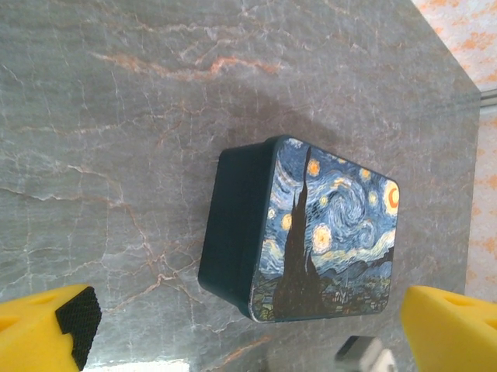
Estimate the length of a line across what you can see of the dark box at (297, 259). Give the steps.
Real size ≈ 12.6 cm
Opposite edges: (287, 320), (316, 147)
Size in pixels = √((316 - 287)² + (320 - 147)²) = 175 px
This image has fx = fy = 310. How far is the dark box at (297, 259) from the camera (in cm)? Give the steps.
Depth = focal length · real size / size in pixels = 310 · 12.6 / 175 = 22.3 cm
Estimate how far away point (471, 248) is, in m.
0.68
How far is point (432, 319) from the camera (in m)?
0.08
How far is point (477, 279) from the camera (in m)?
0.65
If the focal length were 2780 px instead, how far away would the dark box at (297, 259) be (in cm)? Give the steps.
Depth = focal length · real size / size in pixels = 2780 · 12.6 / 175 = 200.2 cm
